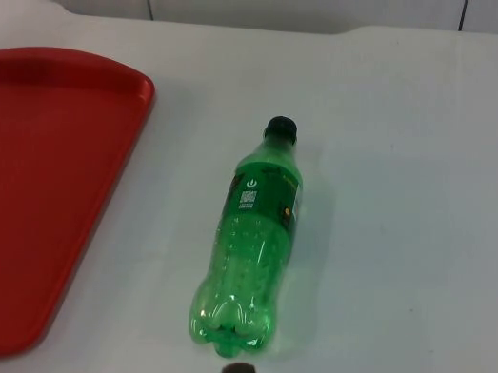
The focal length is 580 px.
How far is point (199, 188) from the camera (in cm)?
55.4
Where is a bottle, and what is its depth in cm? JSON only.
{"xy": [232, 313], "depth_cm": 40.9}
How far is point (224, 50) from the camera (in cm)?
70.9
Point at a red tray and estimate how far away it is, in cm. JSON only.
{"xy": [64, 113], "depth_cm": 62.7}
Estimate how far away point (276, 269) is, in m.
0.446
